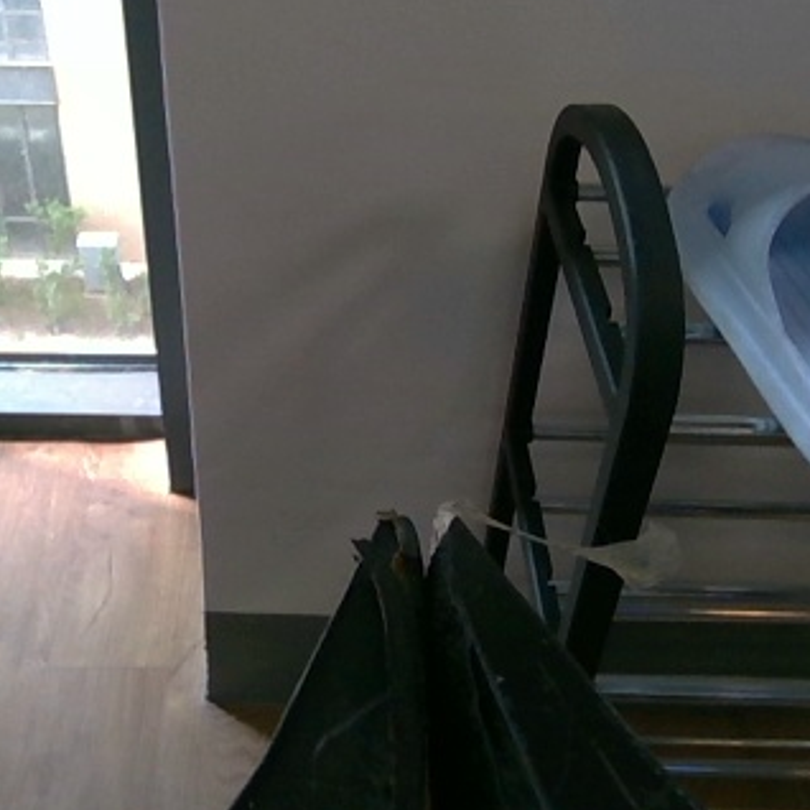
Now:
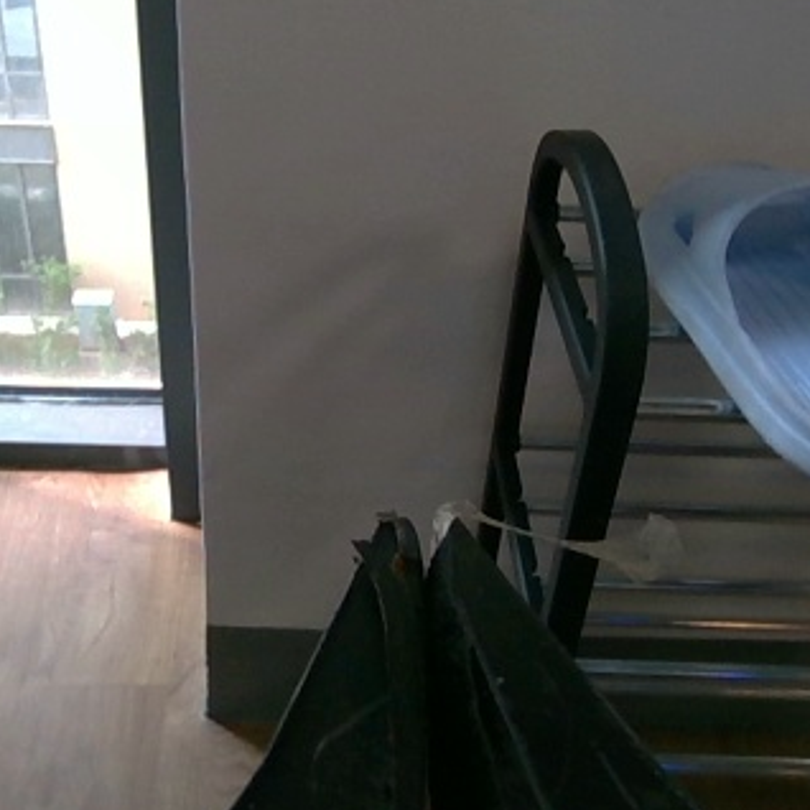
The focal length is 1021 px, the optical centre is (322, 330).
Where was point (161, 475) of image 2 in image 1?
[159, 445]
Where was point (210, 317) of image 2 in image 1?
[200, 301]
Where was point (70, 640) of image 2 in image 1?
[66, 620]
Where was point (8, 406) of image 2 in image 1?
[1, 374]
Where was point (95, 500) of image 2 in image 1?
[91, 472]
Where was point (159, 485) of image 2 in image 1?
[156, 455]
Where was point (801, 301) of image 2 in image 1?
out of view
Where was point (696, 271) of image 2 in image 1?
[734, 267]
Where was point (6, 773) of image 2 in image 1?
[2, 761]
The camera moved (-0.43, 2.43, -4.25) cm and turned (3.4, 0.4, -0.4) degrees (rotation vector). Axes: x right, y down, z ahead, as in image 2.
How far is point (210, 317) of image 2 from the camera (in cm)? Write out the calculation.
In image 1: (200, 301)
Lens distortion: small
Without the rotation = (200, 301) rotated by (-3.4, -0.4, 0.4) degrees = (193, 361)
Shift in y = 361 − 317 = 44 px
Pixels from centre = 361 − 330 = 31 px
Depth = (focal length × move down − pixels from centre × move ahead) / shift = (1021 × 2.43 − 31 × (-4.25)) / 44 = (2481.03 − (-131.75)) / 44 = 2612.78 / 44 = 59.4 cm
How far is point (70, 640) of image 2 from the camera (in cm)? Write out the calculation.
In image 1: (66, 620)
Lens distortion: small
Without the rotation = (66, 620) rotated by (-3.4, -0.4, 0.4) degrees = (51, 685)
Shift in y = 685 − 640 = 45 px
Pixels from centre = 685 − 330 = 355 px
Depth = (focal length × move down − pixels from centre × move ahead) / shift = (1021 × 2.43 − 355 × (-4.25)) / 45 = (2481.03 − (-1508.75)) / 45 = 3989.78 / 45 = 88.7 cm
